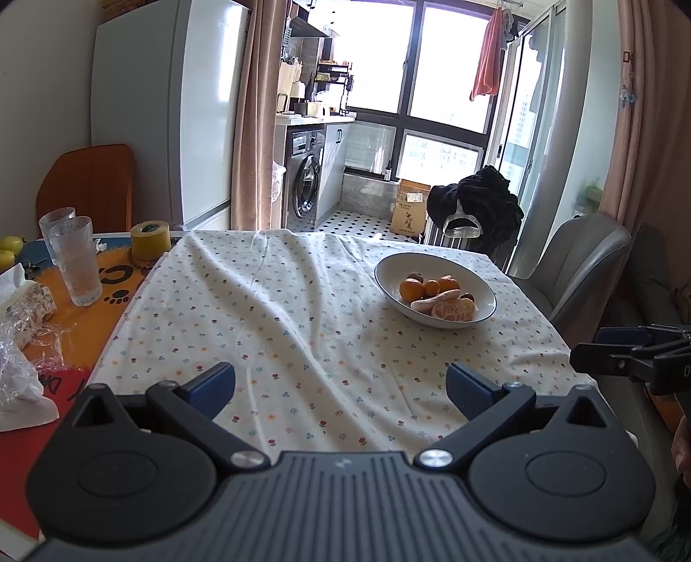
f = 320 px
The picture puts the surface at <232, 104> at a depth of 107.1 cm.
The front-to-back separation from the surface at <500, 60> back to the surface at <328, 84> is 93.0 cm.
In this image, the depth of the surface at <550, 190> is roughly 117.6 cm.
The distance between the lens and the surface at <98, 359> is 30.6 cm.
